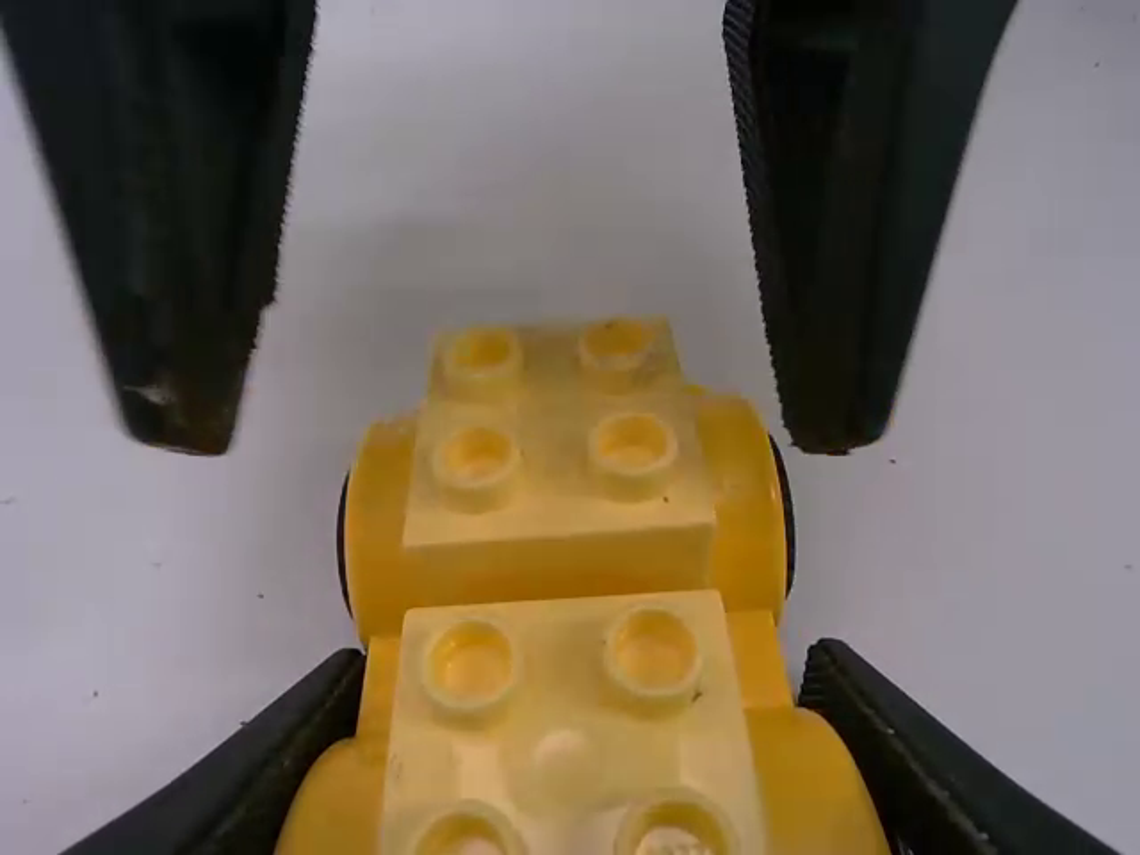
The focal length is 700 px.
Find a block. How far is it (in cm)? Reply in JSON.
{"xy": [563, 725], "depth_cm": 6.2}
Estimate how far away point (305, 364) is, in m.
0.149
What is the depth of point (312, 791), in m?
0.059
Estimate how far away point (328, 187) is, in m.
0.192
